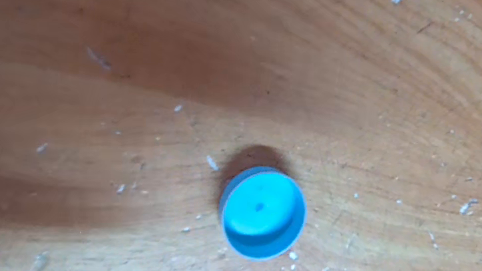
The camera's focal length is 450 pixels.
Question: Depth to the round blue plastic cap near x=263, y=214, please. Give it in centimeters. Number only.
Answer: 13.9

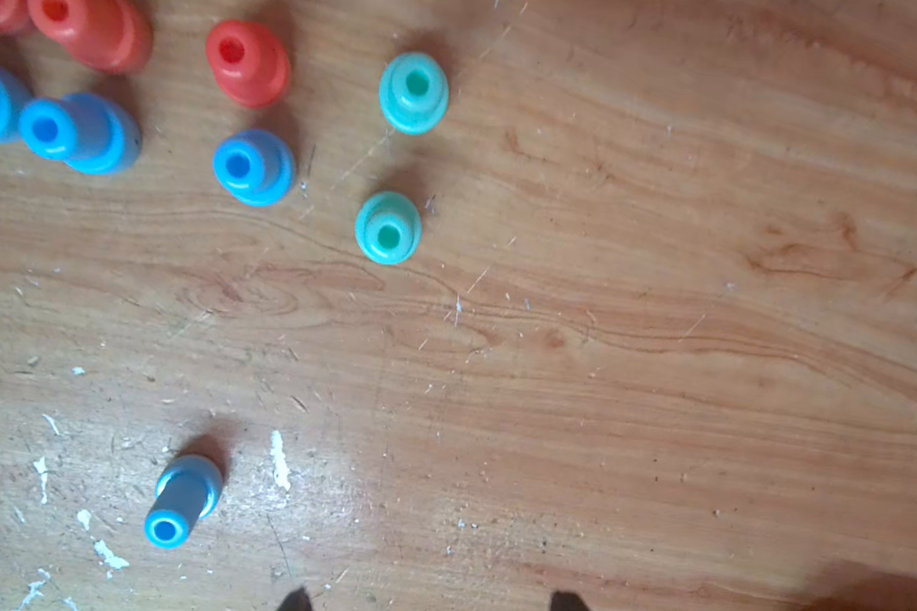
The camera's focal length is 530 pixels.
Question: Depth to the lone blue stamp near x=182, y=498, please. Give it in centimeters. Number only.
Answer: 21.2

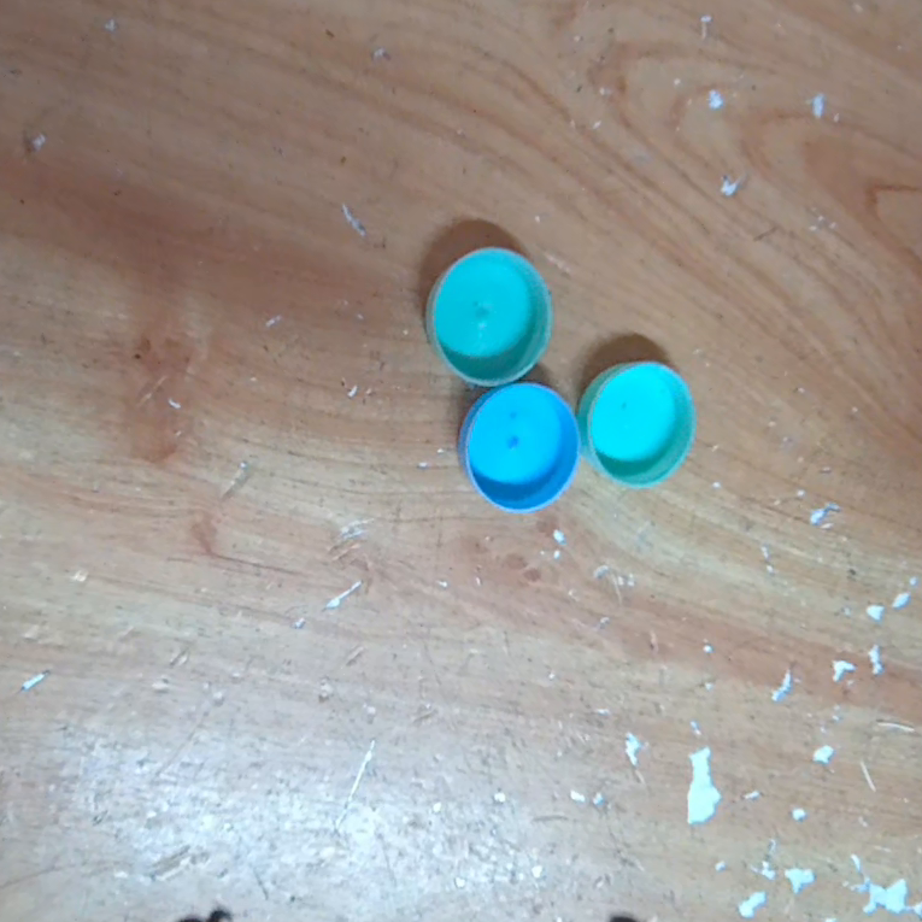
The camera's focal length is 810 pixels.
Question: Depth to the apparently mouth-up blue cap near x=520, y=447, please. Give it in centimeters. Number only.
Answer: 18.3

